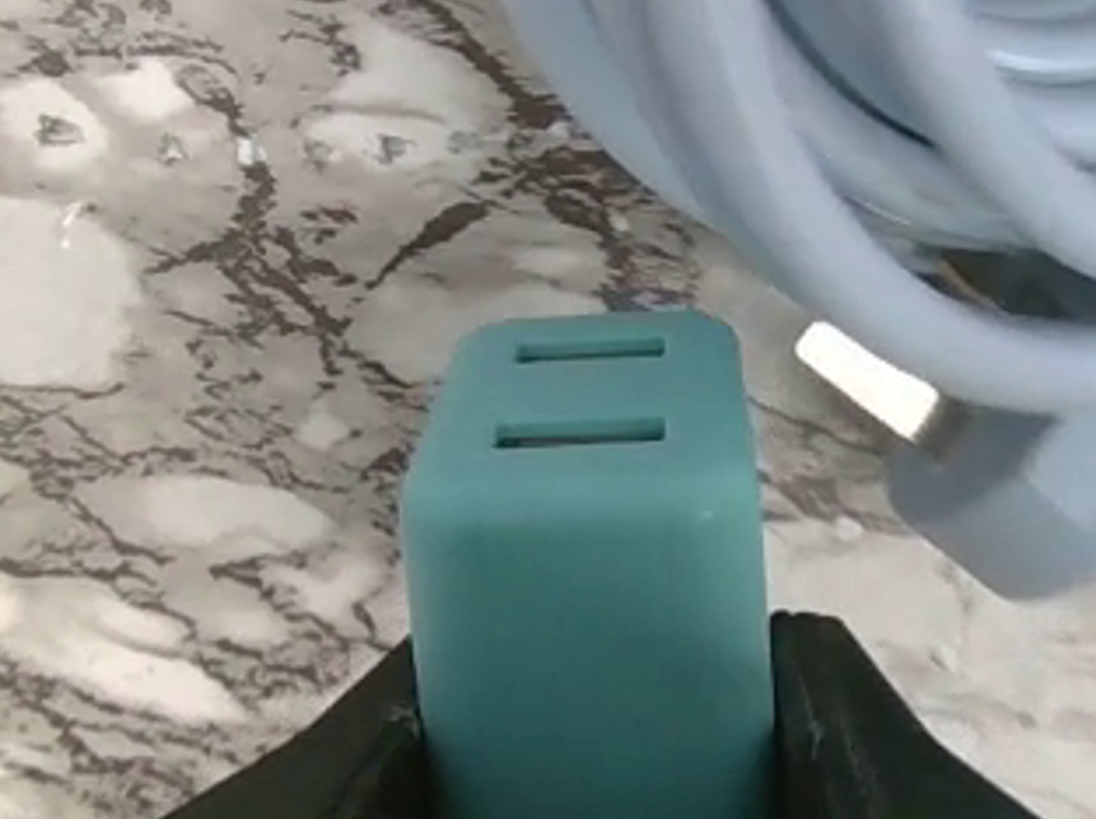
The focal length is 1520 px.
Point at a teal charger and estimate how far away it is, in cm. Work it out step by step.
Position in the image: (579, 505)
Edge pixels: (413, 668), (766, 644)
Size in the image = √((766 − 413)² + (668 − 644)²) = 354 px
True size ≈ 2.5 cm
Distance from the camera = focal length × true size ÷ size in the image = 1520 × 2.5 ÷ 354 = 10.7 cm
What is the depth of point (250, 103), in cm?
15.8
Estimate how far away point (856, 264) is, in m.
0.113
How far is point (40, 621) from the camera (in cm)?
17.4
